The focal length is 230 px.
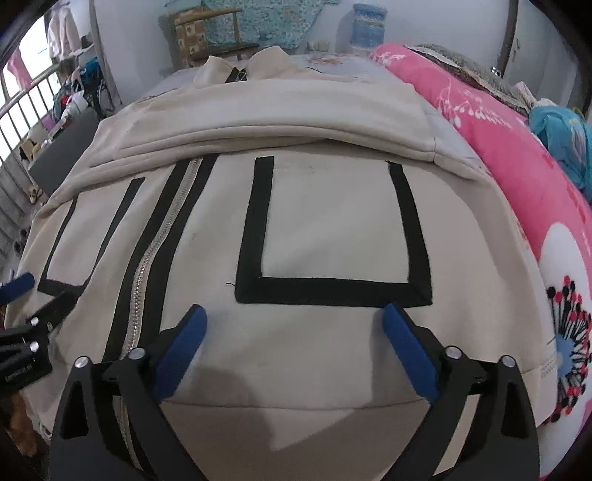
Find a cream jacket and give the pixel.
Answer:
[326, 229]

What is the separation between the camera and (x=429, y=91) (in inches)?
11.55

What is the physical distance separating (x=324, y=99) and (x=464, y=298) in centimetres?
23.4

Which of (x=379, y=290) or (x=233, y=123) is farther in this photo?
(x=233, y=123)

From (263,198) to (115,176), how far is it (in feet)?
0.57

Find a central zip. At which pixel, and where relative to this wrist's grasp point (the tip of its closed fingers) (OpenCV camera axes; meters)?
(155, 241), offset (-0.095, -0.039, 0.006)

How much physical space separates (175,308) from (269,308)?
52 mm

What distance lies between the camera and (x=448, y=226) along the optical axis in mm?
135

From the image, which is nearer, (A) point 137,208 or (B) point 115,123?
(A) point 137,208

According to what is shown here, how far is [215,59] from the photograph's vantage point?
0.878ft

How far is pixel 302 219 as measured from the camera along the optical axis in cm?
14.1

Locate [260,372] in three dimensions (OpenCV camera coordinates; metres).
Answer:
(-0.015, 0.059, 0.094)

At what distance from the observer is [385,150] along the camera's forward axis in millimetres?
174

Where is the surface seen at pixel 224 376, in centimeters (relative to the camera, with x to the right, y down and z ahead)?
(-3.3, 6.3, 9.2)

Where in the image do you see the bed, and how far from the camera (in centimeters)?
(444,136), 19.2 centimeters

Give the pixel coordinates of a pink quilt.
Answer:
[518, 177]

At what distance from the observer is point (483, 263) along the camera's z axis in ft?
0.39

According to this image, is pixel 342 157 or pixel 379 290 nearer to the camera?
pixel 379 290

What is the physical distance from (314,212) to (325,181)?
31mm

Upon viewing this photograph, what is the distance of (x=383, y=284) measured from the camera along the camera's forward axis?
0.12 m

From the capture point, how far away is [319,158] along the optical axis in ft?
0.57
